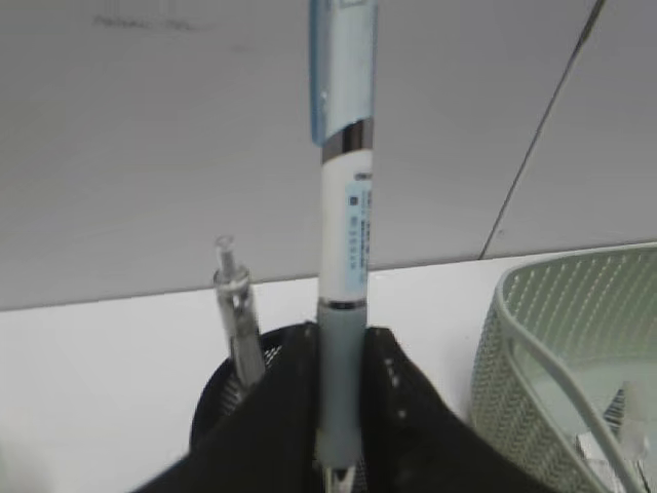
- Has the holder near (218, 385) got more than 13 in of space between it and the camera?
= Nope
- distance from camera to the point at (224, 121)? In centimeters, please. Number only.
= 26.1
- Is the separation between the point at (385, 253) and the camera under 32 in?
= Yep
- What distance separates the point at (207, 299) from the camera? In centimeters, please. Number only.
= 31.2
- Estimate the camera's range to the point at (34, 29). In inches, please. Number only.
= 8.2
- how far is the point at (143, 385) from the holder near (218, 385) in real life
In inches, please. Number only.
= 4.9
